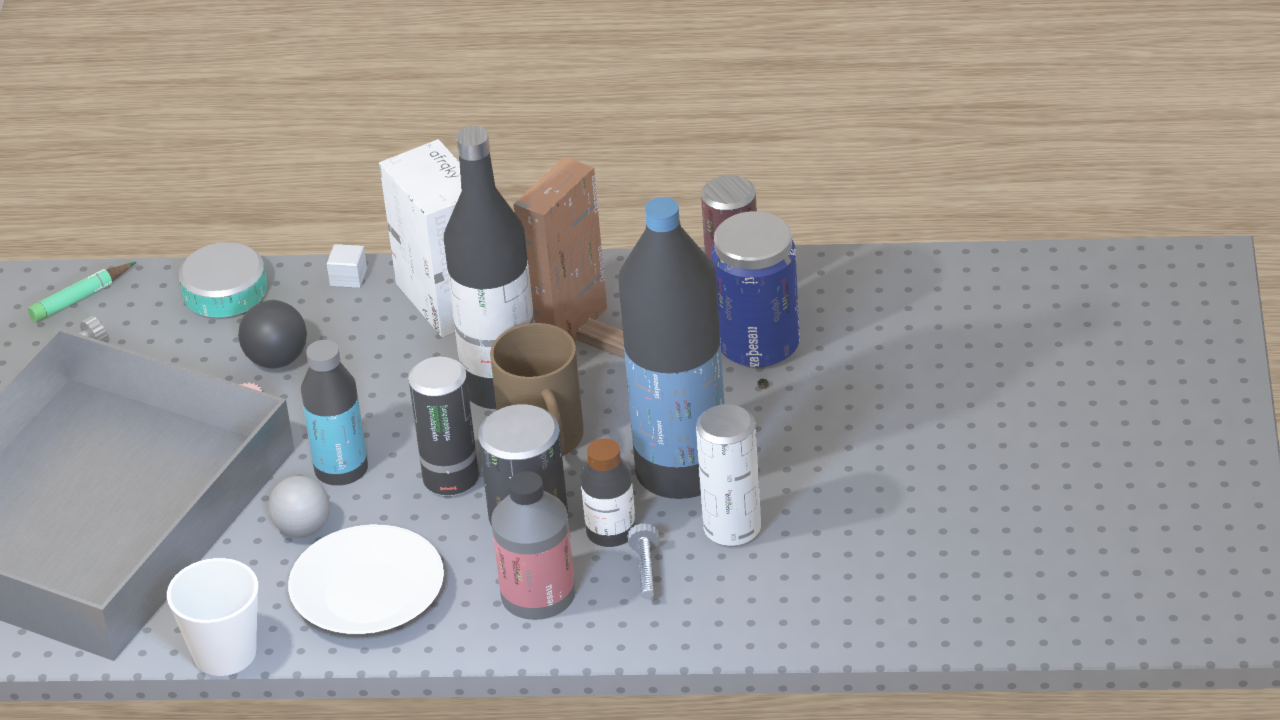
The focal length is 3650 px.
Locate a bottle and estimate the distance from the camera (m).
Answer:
(607,494), 3.311 m

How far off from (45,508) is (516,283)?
0.49 meters

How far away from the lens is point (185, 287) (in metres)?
3.63

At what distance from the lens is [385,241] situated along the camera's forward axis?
4.81 metres

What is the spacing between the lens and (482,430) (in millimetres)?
3321

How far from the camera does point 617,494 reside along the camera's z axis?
10.872 feet

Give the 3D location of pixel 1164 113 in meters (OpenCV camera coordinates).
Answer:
(0.705, -0.331, 4.913)

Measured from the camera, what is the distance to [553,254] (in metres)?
3.48

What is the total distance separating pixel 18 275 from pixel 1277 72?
6.485 ft

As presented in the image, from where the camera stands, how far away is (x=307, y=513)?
3.35 metres

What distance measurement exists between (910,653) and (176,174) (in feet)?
6.55

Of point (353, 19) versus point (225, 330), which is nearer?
point (225, 330)

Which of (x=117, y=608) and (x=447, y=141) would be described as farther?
(x=447, y=141)

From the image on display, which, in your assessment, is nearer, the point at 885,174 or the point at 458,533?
the point at 458,533

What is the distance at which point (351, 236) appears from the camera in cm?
482.5

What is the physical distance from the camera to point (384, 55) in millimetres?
5129

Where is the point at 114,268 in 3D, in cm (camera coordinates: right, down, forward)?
(-53.0, -9.2, 368.7)

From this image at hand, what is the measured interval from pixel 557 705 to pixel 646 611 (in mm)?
888
